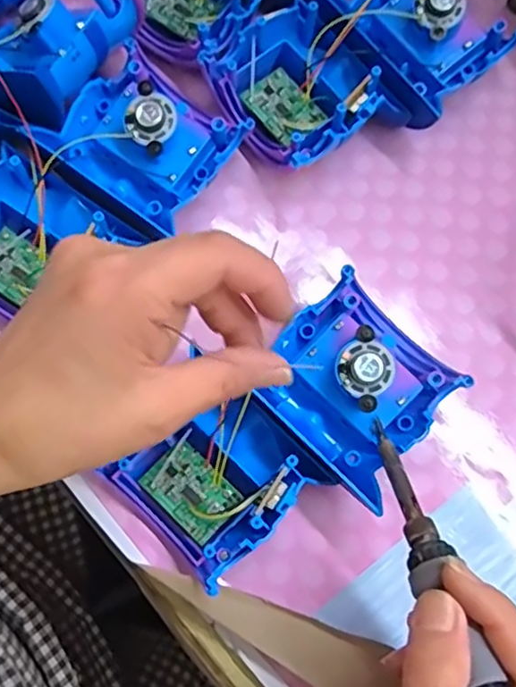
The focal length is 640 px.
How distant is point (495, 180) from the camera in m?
0.378

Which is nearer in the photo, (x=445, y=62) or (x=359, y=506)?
(x=359, y=506)

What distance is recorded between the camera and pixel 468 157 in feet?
1.245

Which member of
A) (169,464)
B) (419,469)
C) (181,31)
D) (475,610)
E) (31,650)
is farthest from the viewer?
(31,650)

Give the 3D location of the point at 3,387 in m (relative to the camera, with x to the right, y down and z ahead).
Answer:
(-0.083, 0.014, 0.201)

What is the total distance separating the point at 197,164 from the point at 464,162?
0.505ft

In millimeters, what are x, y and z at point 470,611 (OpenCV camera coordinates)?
(74, 94, 222)

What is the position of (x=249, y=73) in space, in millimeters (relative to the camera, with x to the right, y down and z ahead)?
(-5, -147, 360)

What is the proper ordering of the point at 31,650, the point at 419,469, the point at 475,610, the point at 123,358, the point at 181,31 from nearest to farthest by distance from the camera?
the point at 123,358 < the point at 475,610 < the point at 419,469 < the point at 181,31 < the point at 31,650

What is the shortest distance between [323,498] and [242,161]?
0.628ft

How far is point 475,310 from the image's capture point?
355mm

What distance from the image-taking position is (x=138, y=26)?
357 mm

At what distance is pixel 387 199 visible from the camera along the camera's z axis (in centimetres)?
37.0

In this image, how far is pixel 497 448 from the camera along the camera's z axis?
1.091 feet

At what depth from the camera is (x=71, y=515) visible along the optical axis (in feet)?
1.605

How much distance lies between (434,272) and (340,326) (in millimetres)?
80

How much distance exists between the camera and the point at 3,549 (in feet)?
1.480

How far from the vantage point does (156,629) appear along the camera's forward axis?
51.5 cm

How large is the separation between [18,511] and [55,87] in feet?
1.037

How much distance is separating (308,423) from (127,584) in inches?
12.68

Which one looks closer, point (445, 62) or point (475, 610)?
point (475, 610)

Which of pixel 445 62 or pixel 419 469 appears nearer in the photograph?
pixel 419 469

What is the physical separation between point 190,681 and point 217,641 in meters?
0.214
